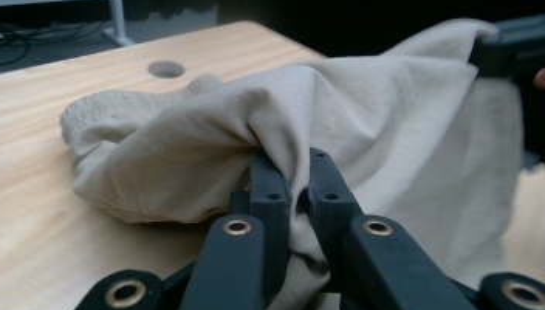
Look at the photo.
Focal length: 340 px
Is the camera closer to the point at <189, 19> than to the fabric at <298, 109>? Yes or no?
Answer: No
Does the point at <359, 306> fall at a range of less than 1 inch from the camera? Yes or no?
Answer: No
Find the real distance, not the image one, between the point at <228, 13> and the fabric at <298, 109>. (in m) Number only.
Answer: 1.500
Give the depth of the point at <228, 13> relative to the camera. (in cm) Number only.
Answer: 145.3
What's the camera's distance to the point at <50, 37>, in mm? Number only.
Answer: 1754
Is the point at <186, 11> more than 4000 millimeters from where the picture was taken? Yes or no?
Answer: No
